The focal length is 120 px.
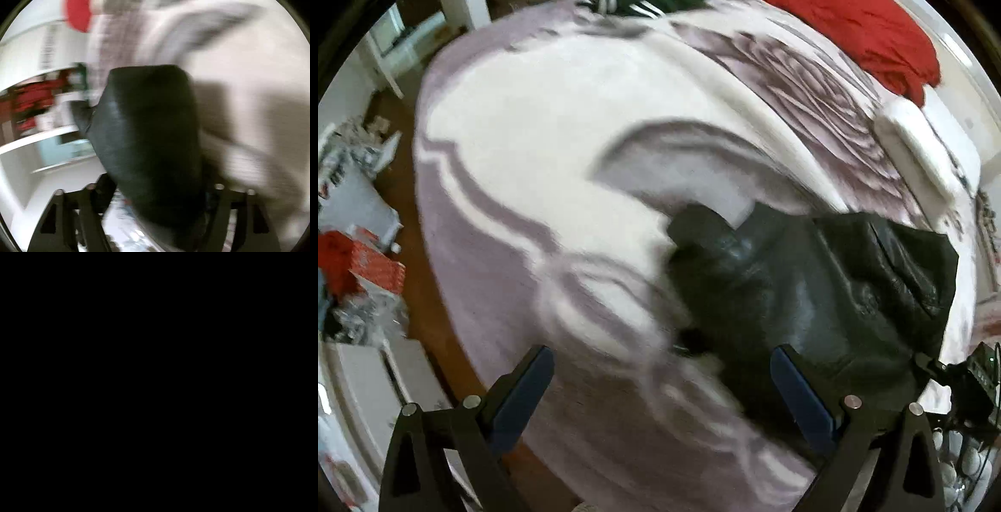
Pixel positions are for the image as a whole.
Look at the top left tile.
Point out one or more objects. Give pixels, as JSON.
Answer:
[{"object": "black jacket", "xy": [149, 139]}]

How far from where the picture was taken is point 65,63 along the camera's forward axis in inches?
41.58

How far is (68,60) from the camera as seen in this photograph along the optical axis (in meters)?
1.061
